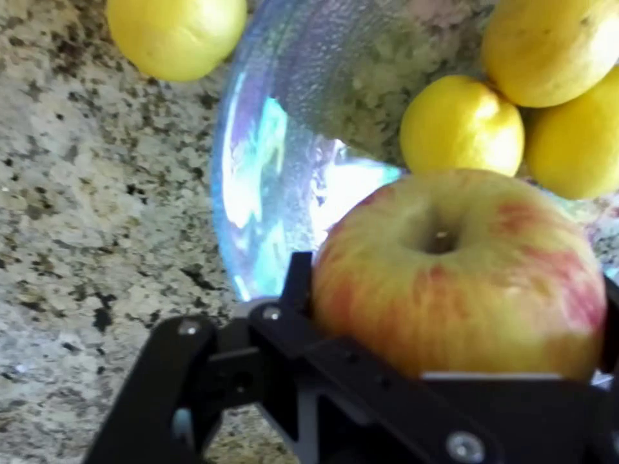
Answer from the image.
Relative to the camera, the spot at (552, 24) sits at a depth of 18.7 centimeters.
From where the picture was taken, the spot at (235, 304) is about 35.7 centimeters away.
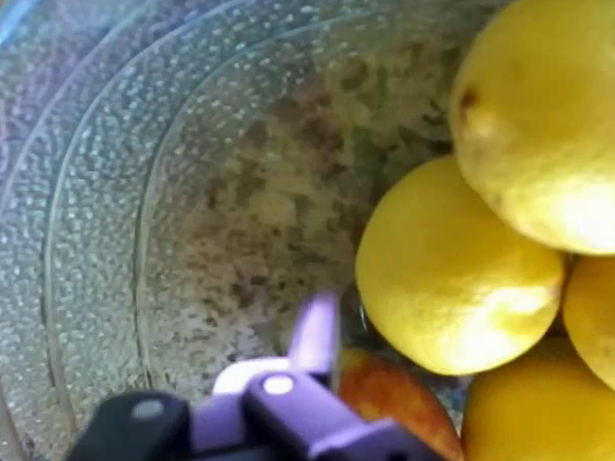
Relative to the camera, the spot at (596, 183) sits at a depth of 15.1 centimeters.
From where the picture was taken, the spot at (519, 322) is about 20.0 centimeters away.
